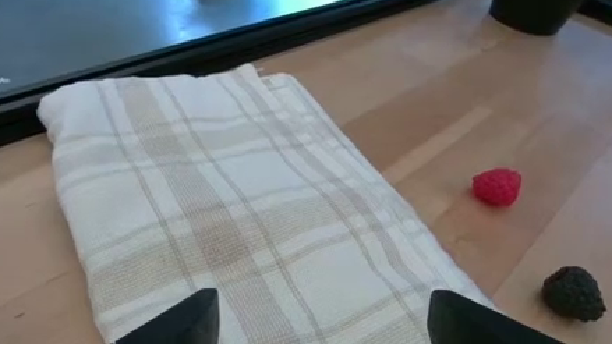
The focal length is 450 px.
Measuring the gap starting at the gripper and ending at the red raspberry seen at column 498, row 185, which direction would the ruler point, from the camera's view, left or right?

right

For someone facing the lens head-on, which arm, left or right, would have to reach across their body to touch the dark blackberry seen at column 573, row 293?

right

Which side of the red raspberry seen at column 498, row 185 do I put my fingers on to slide it farther from the gripper, left or right, in the camera view?

left

If this image is rotated 90 degrees clockwise, would the dark blackberry seen at column 573, row 293 end up below or above the gripper?

below

